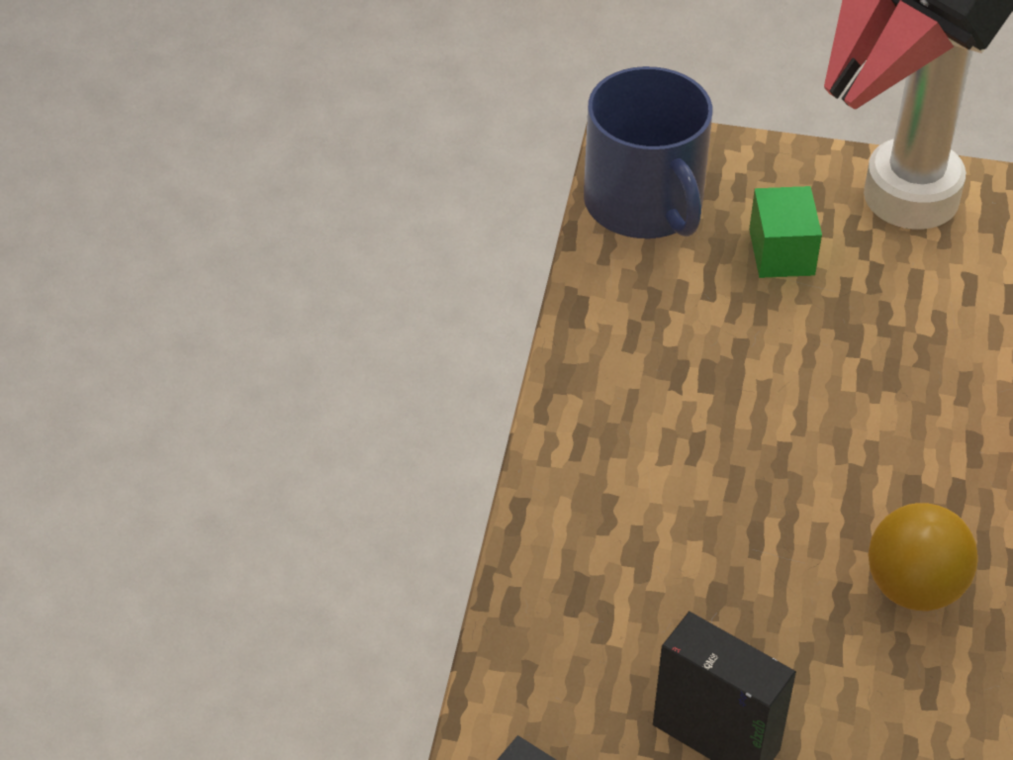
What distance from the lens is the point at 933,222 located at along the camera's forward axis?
1516mm

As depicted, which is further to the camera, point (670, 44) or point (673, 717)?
point (670, 44)

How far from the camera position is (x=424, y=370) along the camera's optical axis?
2428 millimetres

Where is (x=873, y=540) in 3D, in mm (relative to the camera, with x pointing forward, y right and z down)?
(1283, 227, 100)

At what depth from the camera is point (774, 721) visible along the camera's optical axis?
1179 millimetres

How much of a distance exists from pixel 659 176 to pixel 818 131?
1288 mm

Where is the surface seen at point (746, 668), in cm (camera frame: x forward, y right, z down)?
(116.8, 13.5, 16.3)

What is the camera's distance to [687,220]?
57.66 inches

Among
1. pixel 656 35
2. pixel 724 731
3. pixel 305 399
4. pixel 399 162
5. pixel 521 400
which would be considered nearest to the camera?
pixel 724 731

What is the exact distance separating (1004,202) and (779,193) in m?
0.184

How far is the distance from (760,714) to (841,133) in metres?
1.654

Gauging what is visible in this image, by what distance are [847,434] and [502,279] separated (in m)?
1.168

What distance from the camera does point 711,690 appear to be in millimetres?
1176

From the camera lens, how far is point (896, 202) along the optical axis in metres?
1.506

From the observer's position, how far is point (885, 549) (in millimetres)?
1266

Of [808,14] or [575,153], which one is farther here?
[808,14]

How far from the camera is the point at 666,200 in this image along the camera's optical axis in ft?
4.887
